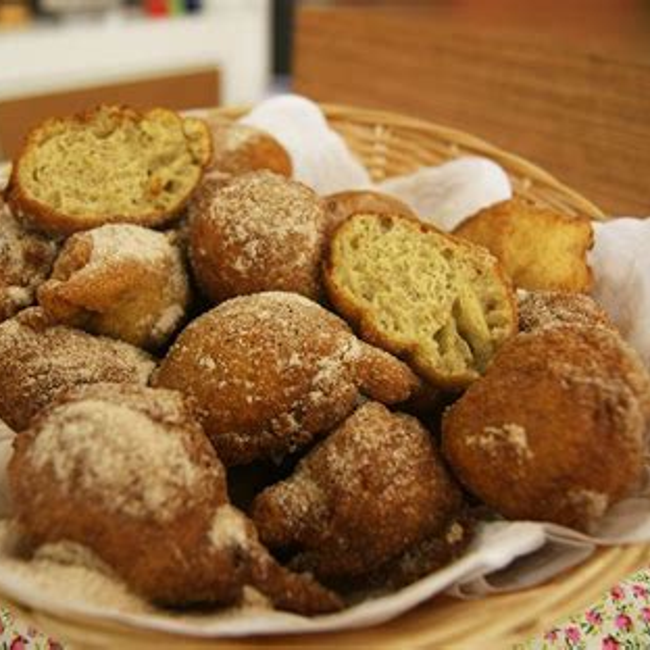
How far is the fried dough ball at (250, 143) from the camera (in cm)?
29.0
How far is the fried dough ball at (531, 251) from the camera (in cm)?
25.6
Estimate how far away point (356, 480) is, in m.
0.186
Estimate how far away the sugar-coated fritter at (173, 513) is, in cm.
16.2
